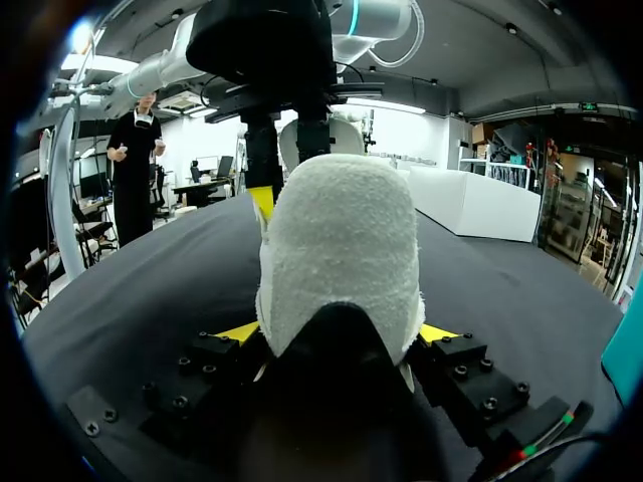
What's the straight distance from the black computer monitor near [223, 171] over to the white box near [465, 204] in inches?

88.4

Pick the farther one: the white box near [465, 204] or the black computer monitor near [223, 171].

black computer monitor

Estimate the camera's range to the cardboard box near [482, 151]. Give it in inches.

129.1

